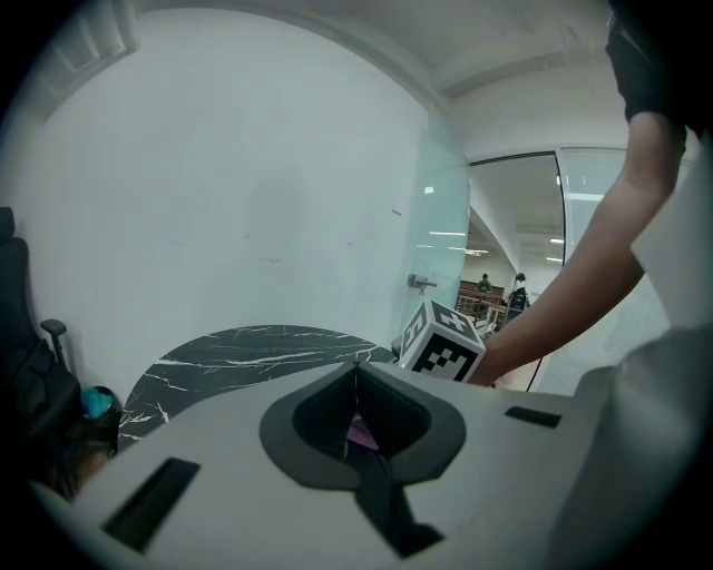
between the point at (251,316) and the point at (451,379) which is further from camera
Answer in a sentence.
Between the point at (251,316) and the point at (451,379), the object deeper in the scene is the point at (251,316).
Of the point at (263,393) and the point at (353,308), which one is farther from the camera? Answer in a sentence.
Of the point at (353,308) and the point at (263,393), the more remote from the camera is the point at (353,308).
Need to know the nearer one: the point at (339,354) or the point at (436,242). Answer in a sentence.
The point at (339,354) and the point at (436,242) differ in depth, and the closer of them is the point at (339,354).
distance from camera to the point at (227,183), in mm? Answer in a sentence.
The distance from the camera to the point at (227,183) comes out to 506 mm.
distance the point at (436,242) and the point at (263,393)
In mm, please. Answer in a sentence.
The segment joining the point at (436,242) and the point at (263,393) has a length of 1378 mm.
